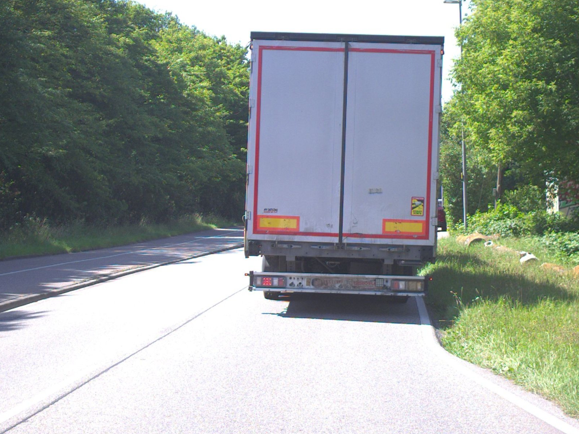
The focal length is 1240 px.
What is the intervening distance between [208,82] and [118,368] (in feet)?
194

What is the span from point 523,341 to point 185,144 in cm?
5618

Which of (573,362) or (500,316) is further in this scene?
(500,316)

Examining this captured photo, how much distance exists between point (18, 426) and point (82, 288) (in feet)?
50.7

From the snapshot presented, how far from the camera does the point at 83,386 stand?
10.2 metres

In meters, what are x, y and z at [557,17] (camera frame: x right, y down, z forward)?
(7.35, -5.44, 34.21)

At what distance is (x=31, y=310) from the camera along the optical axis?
19356 millimetres

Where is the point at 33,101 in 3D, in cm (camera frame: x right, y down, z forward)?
(-822, -370, 3990)

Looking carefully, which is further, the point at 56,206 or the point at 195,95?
the point at 195,95

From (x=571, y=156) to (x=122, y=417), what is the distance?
27.3 metres

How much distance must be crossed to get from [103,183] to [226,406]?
142ft

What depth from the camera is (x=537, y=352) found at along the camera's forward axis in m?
11.4

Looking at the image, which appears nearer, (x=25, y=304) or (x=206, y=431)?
(x=206, y=431)

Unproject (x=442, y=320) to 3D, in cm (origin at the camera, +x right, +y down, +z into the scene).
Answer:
(207, 139, 1687)

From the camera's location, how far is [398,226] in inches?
630

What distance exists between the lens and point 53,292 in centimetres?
2208

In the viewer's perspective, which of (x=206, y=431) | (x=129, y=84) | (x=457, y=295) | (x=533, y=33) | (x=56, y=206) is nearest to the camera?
(x=206, y=431)

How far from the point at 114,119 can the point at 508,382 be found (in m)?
49.7

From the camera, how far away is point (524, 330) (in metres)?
14.0

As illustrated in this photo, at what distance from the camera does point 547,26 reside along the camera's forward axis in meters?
34.7

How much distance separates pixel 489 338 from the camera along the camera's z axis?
44.6 feet

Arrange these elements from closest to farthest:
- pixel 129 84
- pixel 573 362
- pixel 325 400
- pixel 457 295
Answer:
1. pixel 325 400
2. pixel 573 362
3. pixel 457 295
4. pixel 129 84

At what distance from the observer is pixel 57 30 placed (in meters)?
47.4
